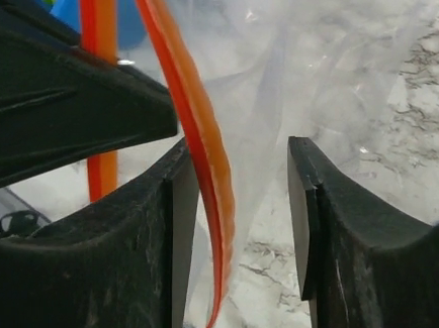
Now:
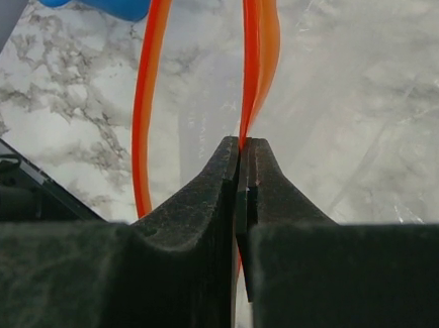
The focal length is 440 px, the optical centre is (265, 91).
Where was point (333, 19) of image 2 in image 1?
[367, 35]
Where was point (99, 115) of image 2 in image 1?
hidden
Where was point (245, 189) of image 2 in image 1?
on the gripper
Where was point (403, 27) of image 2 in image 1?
out of view
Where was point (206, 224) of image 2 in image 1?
on the gripper
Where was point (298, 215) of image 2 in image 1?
on the gripper
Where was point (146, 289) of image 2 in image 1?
on the gripper
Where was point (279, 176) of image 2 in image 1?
on the gripper
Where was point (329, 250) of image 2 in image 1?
on the gripper
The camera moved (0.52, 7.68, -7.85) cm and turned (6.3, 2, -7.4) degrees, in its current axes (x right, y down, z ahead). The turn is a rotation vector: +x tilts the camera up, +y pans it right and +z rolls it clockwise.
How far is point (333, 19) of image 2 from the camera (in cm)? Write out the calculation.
Match in image 1: (367, 35)
Lens distortion: small
Corrected for the turn = (367, 35) rotated by (-6.3, -2, 7.4) degrees = (354, 96)
Parallax in y = 96 − 19 = 77 px
Pixels from centre = 96 − 91 = 5 px
Depth = (focal length × move down − pixels from centre × move ahead) ÷ parallax = (440 × 7.68 − 5 × (-7.85)) ÷ 77 = (3379.2 − (-39.25)) ÷ 77 = 3418.45 ÷ 77 = 44.4 cm
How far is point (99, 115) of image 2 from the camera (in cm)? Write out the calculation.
Match in image 1: hidden, so can't triangulate
Estimated depth ≈ 54.8 cm
